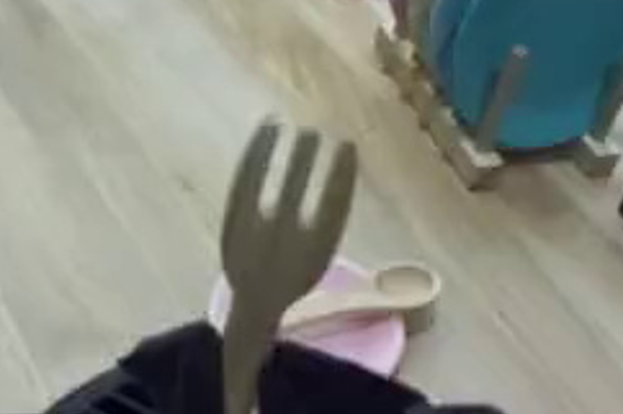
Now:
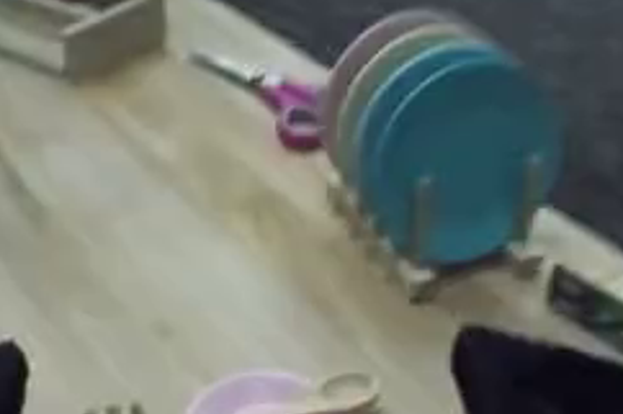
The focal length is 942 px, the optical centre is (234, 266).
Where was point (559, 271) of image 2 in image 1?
out of view
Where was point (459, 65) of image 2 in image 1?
out of view
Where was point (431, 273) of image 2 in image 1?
[498, 159]
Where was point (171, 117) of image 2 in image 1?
out of view
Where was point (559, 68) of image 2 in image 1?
out of view
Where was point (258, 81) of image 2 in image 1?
out of view
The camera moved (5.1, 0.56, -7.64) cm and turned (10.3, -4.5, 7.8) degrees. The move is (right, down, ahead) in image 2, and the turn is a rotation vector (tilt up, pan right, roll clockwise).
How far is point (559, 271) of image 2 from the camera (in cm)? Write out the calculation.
In image 1: out of view, so can't triangulate
Depth by eye ≈ 50.7 cm
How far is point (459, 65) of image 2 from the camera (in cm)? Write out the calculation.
In image 1: out of view, so can't triangulate
Depth by eye ≈ 49.0 cm
